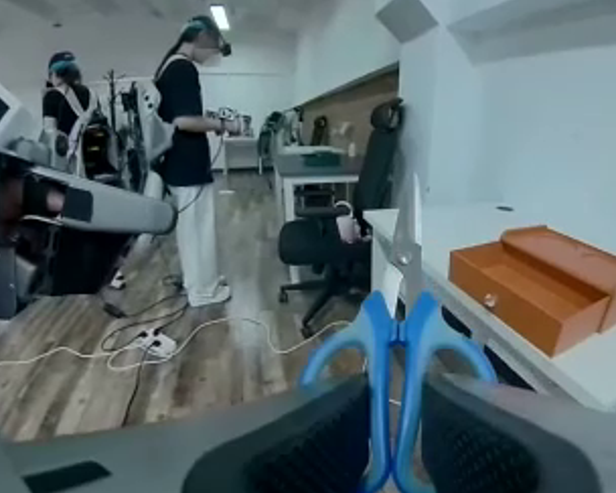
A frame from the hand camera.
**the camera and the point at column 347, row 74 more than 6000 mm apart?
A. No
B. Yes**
A

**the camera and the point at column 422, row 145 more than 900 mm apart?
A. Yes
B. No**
A

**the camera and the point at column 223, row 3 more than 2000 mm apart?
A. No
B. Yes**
B

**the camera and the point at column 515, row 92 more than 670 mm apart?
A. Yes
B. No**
A

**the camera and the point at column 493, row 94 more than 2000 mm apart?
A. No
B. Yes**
A

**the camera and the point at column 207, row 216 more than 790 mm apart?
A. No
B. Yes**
B

